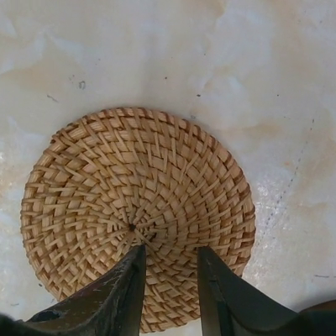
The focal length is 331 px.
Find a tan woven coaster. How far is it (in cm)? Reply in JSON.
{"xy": [138, 193], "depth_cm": 14.5}
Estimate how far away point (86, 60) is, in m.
0.138
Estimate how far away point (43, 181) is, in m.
0.144
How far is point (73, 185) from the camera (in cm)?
14.4
